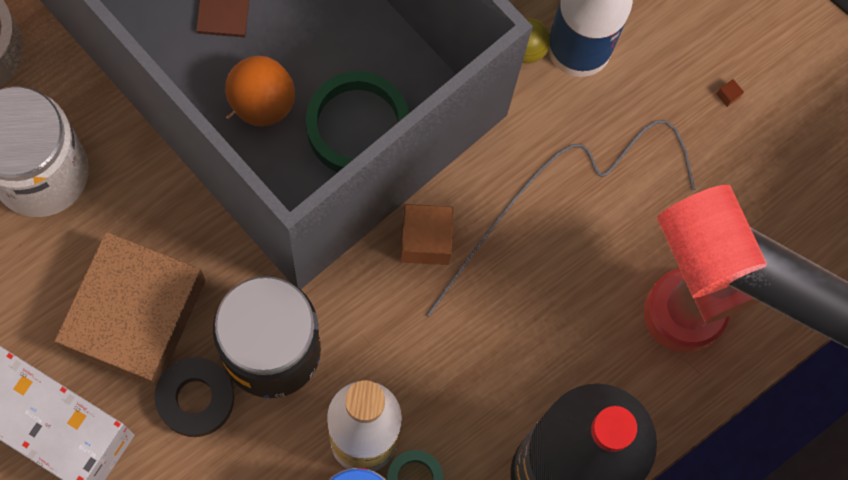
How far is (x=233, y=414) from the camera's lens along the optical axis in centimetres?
138.4

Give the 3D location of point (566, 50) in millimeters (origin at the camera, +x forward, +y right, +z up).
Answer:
(1433, 132, 176)

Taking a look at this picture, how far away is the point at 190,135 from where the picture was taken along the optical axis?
1283 millimetres

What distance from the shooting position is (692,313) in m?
1.334

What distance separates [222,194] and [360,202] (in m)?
0.143

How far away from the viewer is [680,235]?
1.068 metres

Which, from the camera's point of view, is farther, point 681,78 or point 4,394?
point 681,78

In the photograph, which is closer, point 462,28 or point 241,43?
point 462,28

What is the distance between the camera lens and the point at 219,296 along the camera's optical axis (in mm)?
1411

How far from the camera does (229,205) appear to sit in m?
1.390

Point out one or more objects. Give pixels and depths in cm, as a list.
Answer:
- block (427, 234): 138.8 cm
- jar (267, 336): 127.9 cm

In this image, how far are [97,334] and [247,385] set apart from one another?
0.460 feet

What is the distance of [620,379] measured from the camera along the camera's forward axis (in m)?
1.407

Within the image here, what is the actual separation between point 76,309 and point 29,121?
16.9 cm

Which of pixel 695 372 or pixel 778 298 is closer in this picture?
pixel 778 298

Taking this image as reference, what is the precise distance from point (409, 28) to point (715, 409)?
460 mm

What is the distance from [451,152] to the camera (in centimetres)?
141.6

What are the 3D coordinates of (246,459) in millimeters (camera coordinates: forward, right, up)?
(1375, -158, -195)
